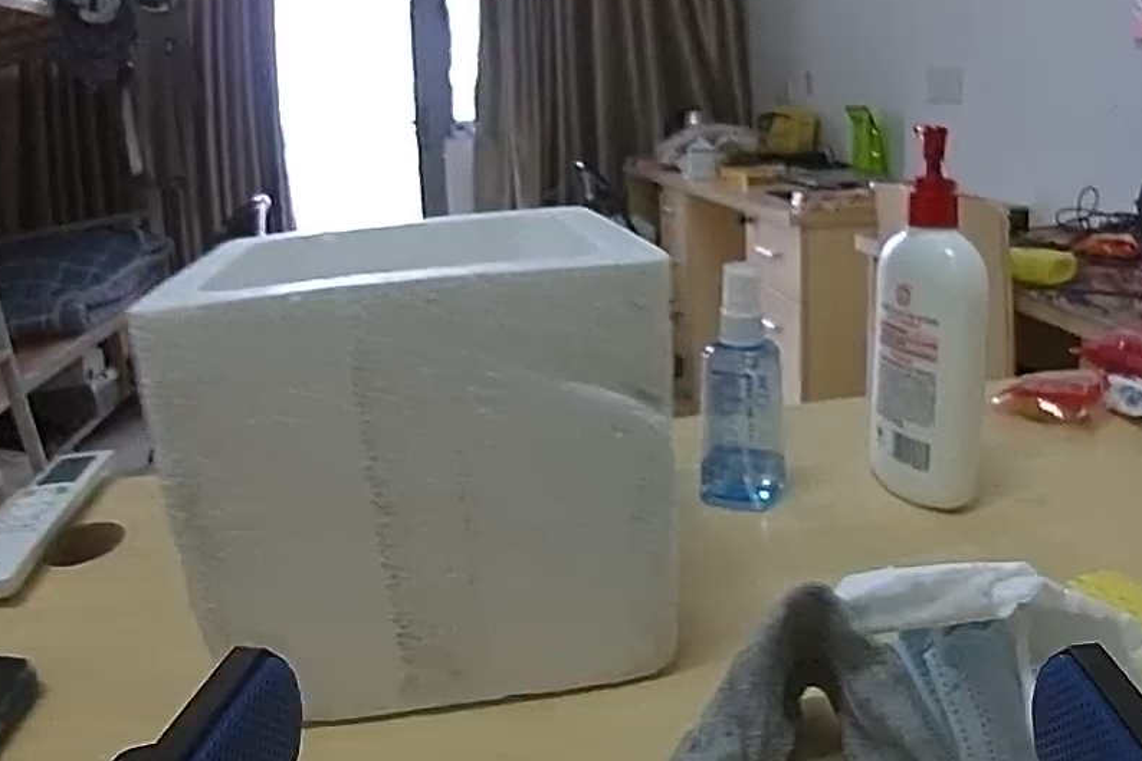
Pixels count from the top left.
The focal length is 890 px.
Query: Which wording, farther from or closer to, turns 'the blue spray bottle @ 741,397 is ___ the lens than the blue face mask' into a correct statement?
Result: Farther from
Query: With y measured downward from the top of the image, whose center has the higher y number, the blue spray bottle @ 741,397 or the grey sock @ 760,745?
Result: The grey sock
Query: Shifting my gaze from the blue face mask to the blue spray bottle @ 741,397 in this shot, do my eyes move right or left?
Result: Left
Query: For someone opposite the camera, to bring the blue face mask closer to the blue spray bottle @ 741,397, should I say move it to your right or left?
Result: Right
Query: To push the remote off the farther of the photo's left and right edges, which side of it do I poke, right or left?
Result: Left
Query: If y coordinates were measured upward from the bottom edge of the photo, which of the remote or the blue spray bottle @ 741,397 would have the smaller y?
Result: The remote
